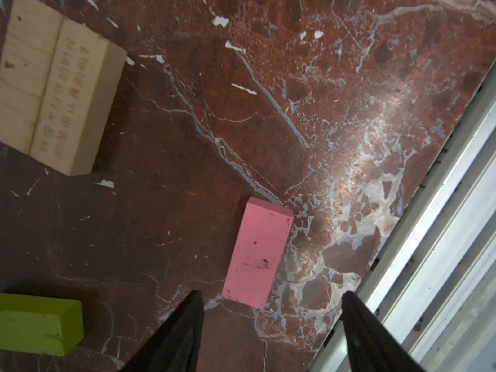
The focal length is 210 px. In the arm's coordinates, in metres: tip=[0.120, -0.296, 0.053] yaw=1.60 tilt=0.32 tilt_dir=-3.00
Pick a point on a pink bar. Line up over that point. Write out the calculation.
Pink bar: at (267, 222)
Spot straight below the gripper: (275, 266)
Offset right in the picture ≈ -0.004 m
Offset up in the picture ≈ 0.026 m
Picture right, in the arm's axes = (cos(yaw), sin(yaw)) = (cos(1.60), sin(1.60)) = (-0.029, 1.000)
Picture up, in the arm's axes = (-sin(yaw), cos(yaw)) = (-1.000, -0.029)
Move = offset right · picture right + offset up · picture up = -0.004 · (-0.029, 1.000) + 0.026 · (-1.000, -0.029) = (-0.026, -0.005) m
Goal = tip + move = (0.120, -0.296) + (-0.026, -0.005) = (0.094, -0.301) m
Length of the move = √((-0.026)² + (-0.005)²) = 0.026 m
Lined up already (within 0.02 m)? 0.026 ≥ 0.02, so no
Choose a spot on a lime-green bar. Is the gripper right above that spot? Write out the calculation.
Lime-green bar: at (35, 324)
Spot straight below the gripper: (275, 266)
Offset right in the picture ≈ -0.160 m
Offset up in the picture ≈ -0.041 m
Picture right, in the arm's axes = (cos(yaw), sin(yaw)) = (cos(1.60), sin(1.60)) = (-0.029, 1.000)
Picture up, in the arm's axes = (-sin(yaw), cos(yaw)) = (-1.000, -0.029)
Move = offset right · picture right + offset up · picture up = -0.160 · (-0.029, 1.000) + (-0.041) · (-1.000, -0.029) = (0.046, -0.159) m
Goal = tip + move = (0.120, -0.296) + (0.046, -0.159) = (0.166, -0.455) m
Length of the move = √(0.046² + (-0.159)²) = 0.166 m
Lined up (within 0.02 m)? 0.166 ≥ 0.02, so no
